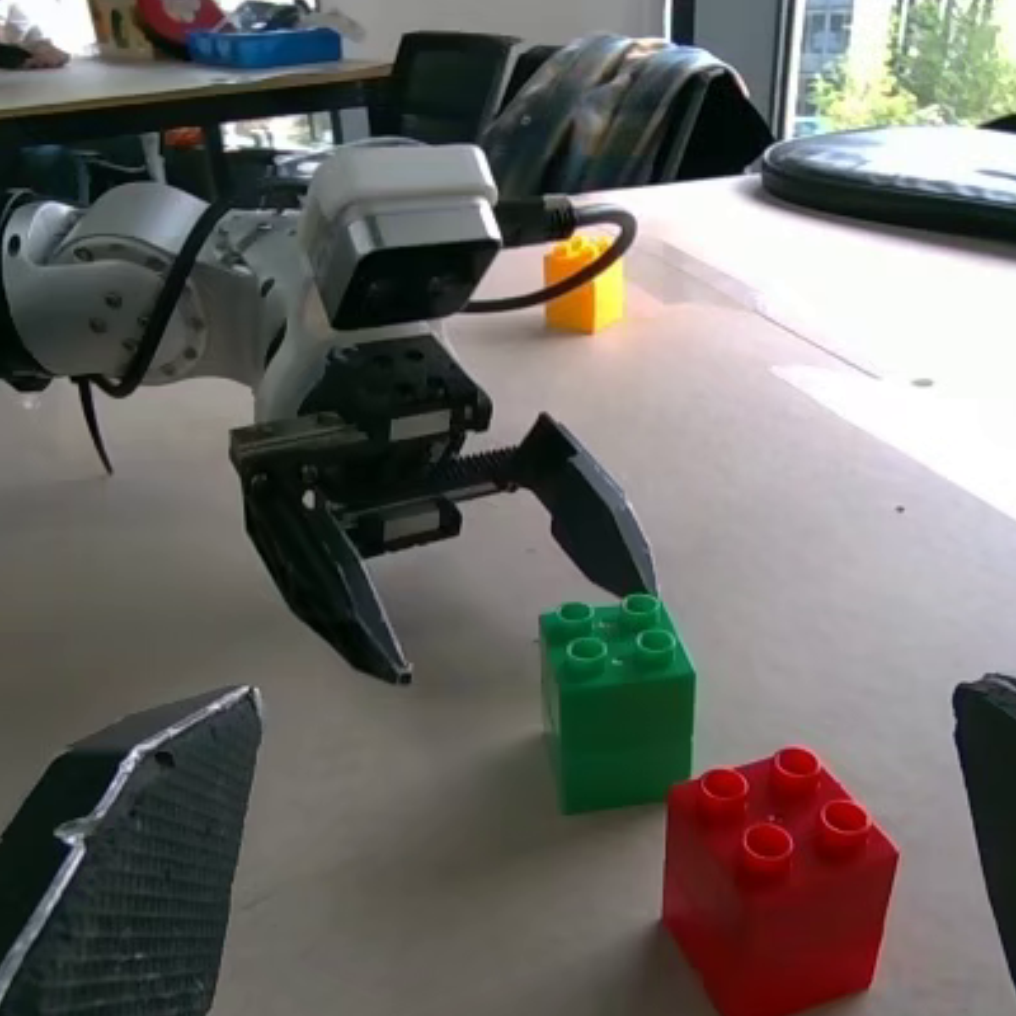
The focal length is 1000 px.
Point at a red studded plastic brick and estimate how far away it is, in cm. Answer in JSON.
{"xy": [781, 867], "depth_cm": 16.7}
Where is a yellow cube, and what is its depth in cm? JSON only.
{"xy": [595, 308], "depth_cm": 50.6}
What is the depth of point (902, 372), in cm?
44.2
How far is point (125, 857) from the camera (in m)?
0.07
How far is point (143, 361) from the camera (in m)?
0.34
